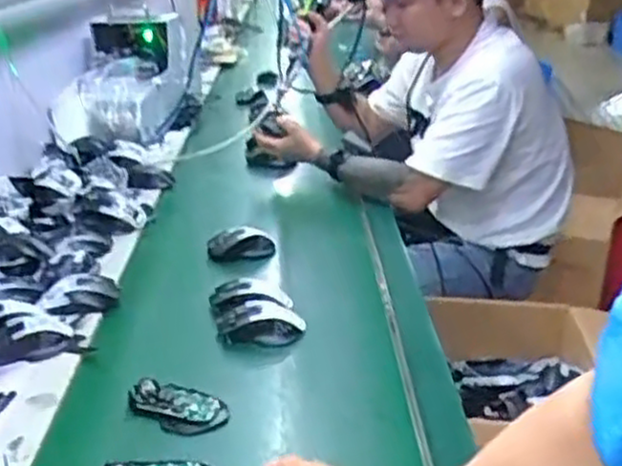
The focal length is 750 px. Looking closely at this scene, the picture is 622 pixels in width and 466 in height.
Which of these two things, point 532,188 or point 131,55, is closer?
point 532,188

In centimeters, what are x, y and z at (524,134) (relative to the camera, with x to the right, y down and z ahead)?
(38.8, -18.1, 142.2)

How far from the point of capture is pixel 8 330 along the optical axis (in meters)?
0.931

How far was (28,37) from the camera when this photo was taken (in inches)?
63.08

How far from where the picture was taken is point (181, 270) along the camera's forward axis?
1.193 meters

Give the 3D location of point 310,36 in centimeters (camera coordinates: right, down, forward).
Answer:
(-0.3, -41.1, 158.4)

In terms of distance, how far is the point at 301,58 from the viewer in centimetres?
160.5

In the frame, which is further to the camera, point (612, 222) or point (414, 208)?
point (612, 222)

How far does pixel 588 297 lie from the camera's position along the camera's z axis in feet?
7.574

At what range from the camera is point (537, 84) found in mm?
1408

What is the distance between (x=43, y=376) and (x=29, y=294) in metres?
0.200

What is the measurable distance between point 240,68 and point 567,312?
184.0 centimetres

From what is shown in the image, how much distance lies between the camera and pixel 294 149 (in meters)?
1.524

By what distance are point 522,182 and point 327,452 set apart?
0.854m

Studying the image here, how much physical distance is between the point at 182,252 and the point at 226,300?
0.787 ft

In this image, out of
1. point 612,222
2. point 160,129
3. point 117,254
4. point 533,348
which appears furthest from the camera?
point 612,222

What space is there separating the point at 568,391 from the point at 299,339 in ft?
1.846

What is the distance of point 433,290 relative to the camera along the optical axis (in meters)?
1.507

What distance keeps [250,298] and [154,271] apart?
23.1 cm

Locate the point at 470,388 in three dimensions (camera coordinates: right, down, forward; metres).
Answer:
(0.267, 0.262, 1.288)

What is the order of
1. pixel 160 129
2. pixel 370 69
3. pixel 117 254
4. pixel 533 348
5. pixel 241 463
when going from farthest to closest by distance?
pixel 370 69
pixel 160 129
pixel 533 348
pixel 117 254
pixel 241 463

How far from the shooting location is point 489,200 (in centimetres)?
152.7

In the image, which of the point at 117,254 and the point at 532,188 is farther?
the point at 532,188
